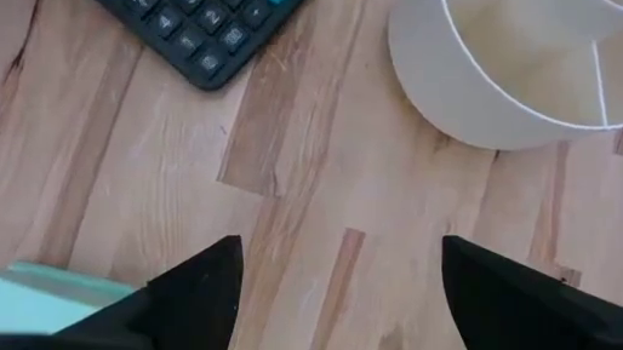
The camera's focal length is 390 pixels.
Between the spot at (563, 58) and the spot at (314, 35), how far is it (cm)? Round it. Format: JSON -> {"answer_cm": 15}
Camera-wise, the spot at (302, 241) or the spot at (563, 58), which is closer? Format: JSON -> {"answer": "spot at (563, 58)"}
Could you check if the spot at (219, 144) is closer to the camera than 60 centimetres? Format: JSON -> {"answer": true}
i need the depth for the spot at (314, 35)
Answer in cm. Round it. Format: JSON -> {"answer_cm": 27}
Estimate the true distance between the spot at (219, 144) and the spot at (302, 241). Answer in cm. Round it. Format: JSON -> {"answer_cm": 8}
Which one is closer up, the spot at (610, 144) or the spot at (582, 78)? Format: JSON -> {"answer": "spot at (582, 78)"}
